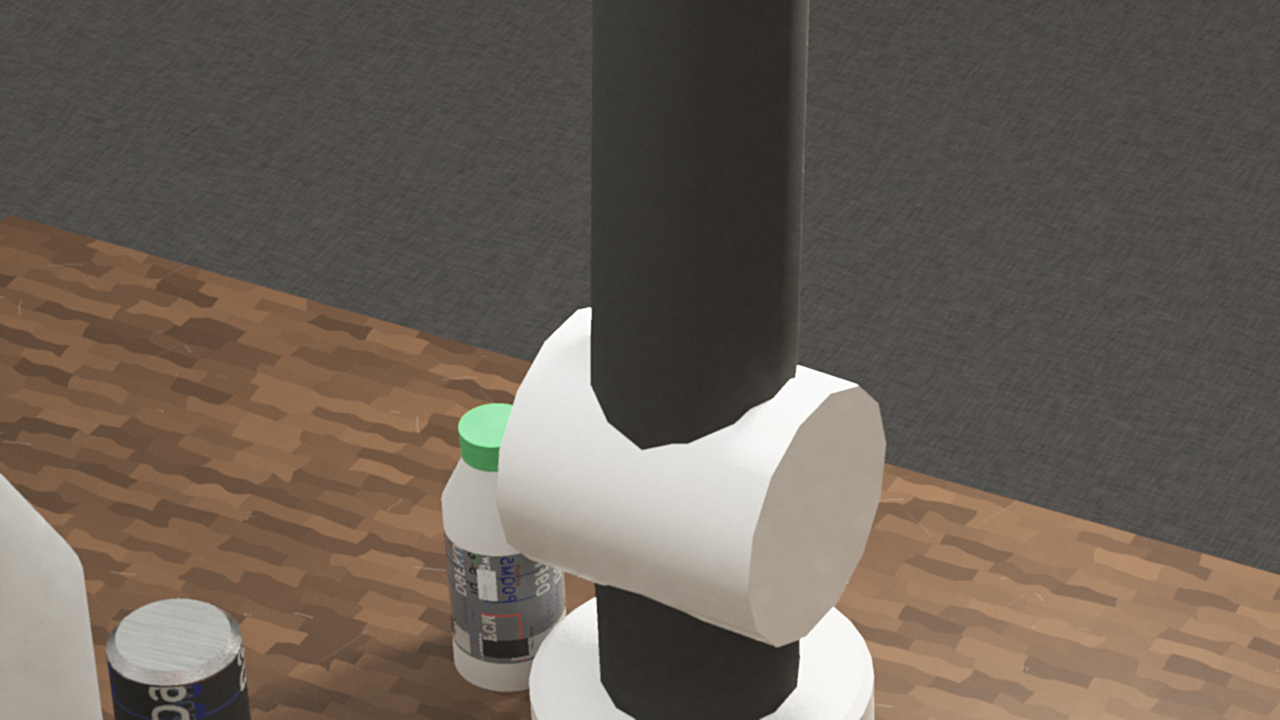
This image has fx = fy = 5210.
In camera coordinates, the surface at (20, 288) has a depth of 247 centimetres.
In camera coordinates, the bottle near (491, 571) has a depth of 217 centimetres.
In camera coordinates, the surface at (101, 676) has a depth of 223 centimetres.
In camera coordinates, the surface at (417, 9) has a depth of 421 centimetres.
In camera coordinates, the surface at (611, 527) has a depth of 206 centimetres.
In camera coordinates, the surface at (182, 603) has a depth of 205 centimetres.
